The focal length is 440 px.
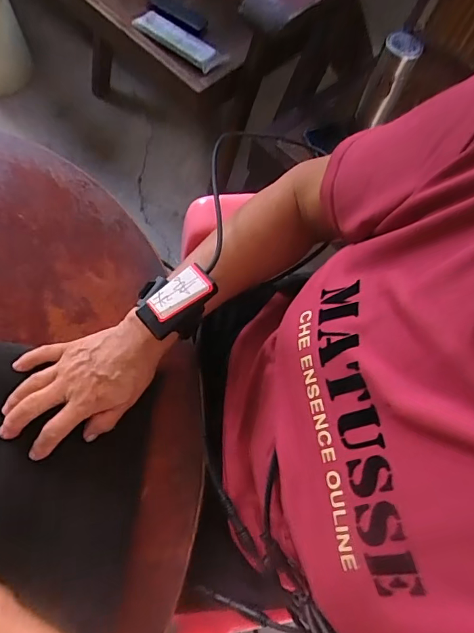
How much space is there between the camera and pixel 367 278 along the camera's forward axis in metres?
0.297

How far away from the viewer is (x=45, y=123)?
1128mm

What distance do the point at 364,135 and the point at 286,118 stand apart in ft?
1.629

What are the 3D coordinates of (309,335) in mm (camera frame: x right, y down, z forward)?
(51, 14, 313)

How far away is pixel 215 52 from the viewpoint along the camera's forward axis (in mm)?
851

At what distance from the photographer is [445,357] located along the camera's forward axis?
231mm

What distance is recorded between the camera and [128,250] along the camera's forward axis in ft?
1.668

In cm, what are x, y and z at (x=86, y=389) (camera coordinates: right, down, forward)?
(-13.6, 6.6, 40.2)

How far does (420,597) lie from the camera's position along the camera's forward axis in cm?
22.6

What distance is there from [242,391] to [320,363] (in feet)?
0.499

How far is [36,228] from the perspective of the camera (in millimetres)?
521

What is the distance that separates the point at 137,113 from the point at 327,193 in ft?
3.300

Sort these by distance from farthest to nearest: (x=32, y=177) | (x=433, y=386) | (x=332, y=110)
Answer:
(x=332, y=110)
(x=32, y=177)
(x=433, y=386)

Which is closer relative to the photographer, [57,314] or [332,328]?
[332,328]

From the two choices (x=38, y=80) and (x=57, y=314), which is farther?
(x=38, y=80)

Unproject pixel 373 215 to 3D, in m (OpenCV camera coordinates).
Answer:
(0.100, -0.074, 0.325)

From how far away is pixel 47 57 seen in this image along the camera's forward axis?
46.95 inches

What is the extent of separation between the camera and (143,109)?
1242 mm

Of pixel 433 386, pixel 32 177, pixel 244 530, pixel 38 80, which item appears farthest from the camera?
pixel 38 80

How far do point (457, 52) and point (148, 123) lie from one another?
0.759 metres

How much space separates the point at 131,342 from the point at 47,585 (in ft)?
0.713

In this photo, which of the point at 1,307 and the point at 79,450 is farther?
the point at 1,307

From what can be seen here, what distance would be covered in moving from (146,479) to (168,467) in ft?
0.079
